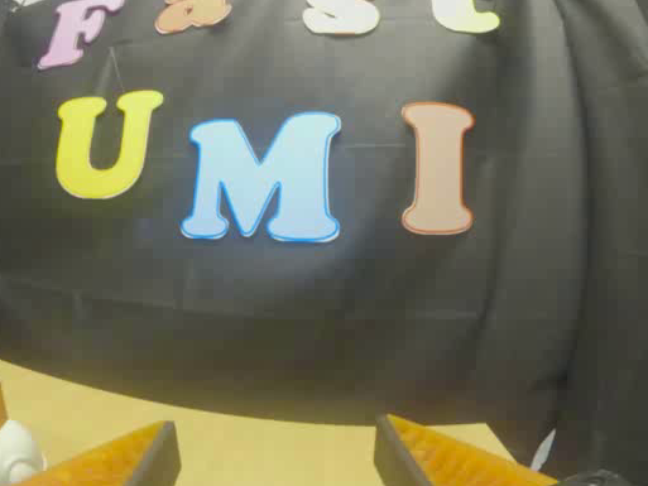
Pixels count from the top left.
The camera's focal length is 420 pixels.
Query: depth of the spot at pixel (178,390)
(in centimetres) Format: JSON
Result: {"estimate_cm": 81.4}
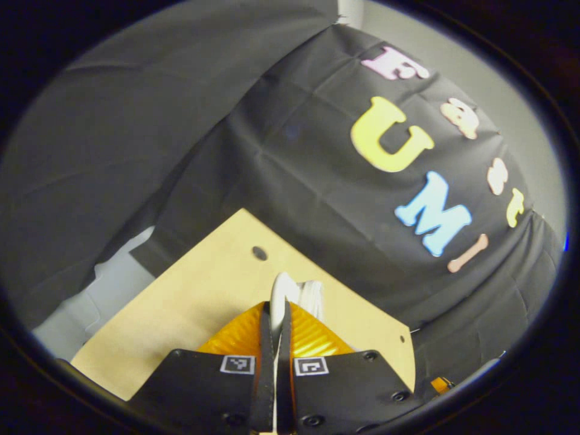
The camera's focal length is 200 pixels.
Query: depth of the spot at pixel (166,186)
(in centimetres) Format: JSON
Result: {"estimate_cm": 92.5}
